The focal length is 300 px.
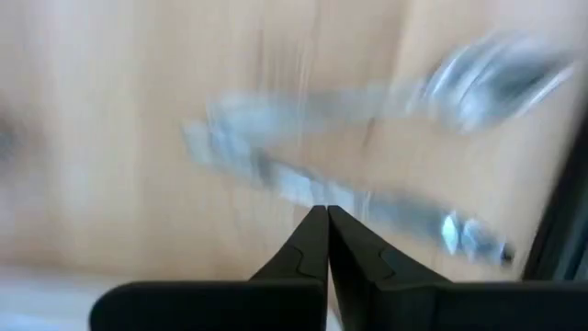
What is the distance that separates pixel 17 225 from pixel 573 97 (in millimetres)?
329

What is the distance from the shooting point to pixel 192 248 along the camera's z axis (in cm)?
18.2

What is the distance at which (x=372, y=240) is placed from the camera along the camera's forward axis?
0.256 ft

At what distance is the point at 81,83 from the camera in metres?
0.156

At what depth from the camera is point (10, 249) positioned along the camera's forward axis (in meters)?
0.179

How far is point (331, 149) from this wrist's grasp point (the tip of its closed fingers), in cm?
6.6

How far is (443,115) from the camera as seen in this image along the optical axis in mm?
164

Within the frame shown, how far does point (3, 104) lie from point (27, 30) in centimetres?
4.2

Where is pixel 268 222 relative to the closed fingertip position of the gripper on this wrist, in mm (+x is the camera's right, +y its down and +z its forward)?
(-26, 15, 70)

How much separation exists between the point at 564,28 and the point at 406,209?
0.125 m

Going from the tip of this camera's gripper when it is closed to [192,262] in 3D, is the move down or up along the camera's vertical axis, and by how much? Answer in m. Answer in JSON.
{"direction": "down", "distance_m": 0.041}

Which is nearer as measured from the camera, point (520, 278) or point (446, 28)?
point (446, 28)

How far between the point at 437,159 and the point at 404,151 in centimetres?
2.1

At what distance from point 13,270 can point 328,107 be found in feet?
0.708

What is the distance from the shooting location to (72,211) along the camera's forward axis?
17.4cm

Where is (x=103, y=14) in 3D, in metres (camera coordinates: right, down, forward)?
(-0.097, -0.077, 0.148)

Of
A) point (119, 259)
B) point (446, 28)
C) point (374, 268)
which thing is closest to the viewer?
point (374, 268)

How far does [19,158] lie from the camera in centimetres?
16.5

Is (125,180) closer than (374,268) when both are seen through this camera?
No

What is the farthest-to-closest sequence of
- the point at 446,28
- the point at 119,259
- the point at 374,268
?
the point at 119,259, the point at 446,28, the point at 374,268

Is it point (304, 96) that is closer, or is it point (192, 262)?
point (304, 96)

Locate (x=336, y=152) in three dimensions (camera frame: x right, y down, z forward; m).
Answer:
(0.024, -0.009, 0.169)

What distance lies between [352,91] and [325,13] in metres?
0.042

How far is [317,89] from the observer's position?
6.29 inches

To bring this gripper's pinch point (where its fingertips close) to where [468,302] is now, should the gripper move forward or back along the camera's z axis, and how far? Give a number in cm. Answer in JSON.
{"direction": "back", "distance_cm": 7.4}

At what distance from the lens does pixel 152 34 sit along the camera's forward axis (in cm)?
15.1

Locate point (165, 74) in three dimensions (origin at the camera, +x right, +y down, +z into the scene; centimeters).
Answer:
(-6.8, -4.9, 15.6)
